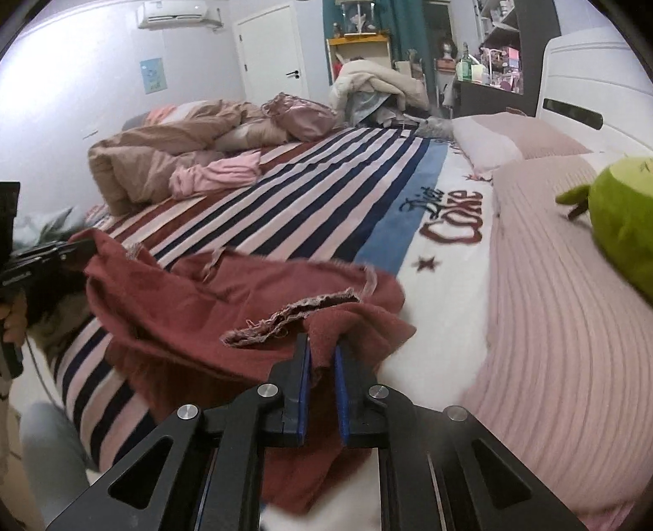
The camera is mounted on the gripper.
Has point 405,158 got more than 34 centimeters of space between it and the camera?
Yes
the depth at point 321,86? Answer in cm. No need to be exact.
Approx. 254 centimeters
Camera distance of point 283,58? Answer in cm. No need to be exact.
Approx. 242 centimeters
